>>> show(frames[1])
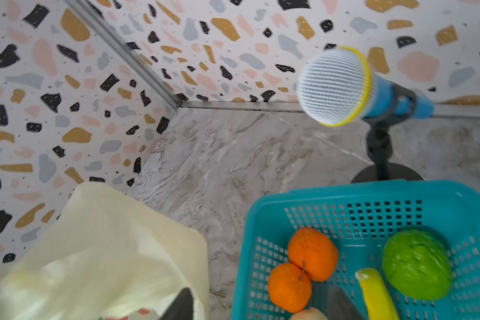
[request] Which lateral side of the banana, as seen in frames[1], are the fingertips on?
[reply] left
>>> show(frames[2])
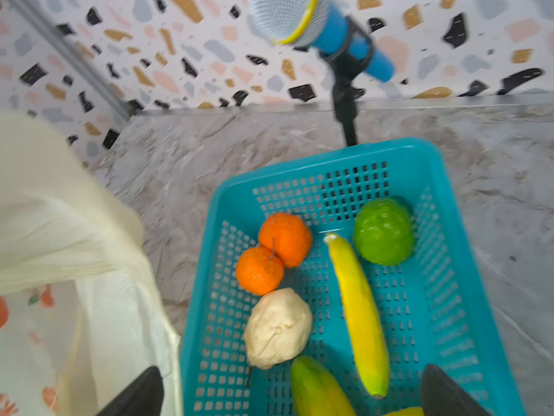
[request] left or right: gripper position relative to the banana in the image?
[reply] left
